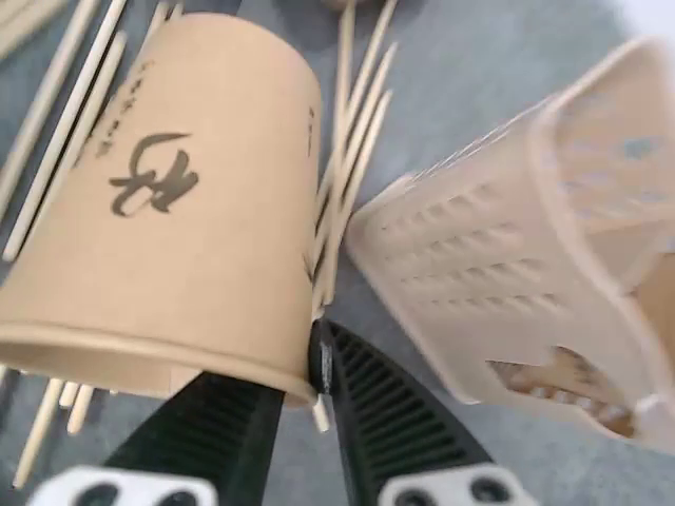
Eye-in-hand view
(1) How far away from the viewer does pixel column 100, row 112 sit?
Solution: Pixel column 100, row 112 sits about 247 mm away.
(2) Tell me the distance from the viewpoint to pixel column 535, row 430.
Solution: Roughly 309 mm.
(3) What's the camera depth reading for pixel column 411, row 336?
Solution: Approximately 285 mm.
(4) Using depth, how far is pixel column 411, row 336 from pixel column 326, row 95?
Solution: I'd say 154 mm.
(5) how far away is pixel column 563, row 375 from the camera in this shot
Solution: Estimated at 198 mm.
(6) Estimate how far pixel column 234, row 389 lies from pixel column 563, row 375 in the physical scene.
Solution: About 150 mm, straight-line.
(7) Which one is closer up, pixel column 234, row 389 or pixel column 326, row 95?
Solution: Pixel column 234, row 389 is closer.
